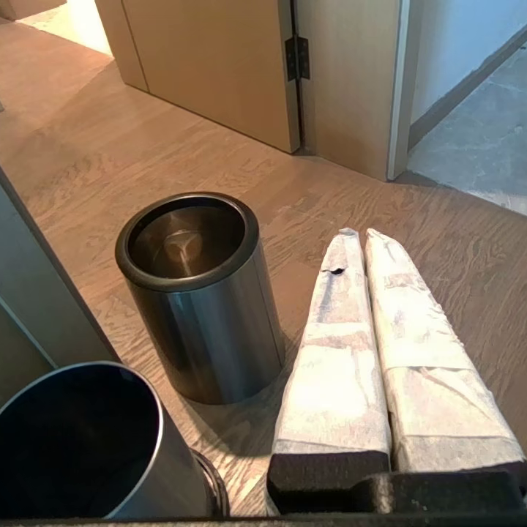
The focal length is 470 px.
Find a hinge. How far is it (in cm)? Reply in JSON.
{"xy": [295, 45], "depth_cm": 114.2}
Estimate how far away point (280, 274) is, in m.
1.026
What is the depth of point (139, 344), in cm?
90.7
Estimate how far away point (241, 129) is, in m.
1.387
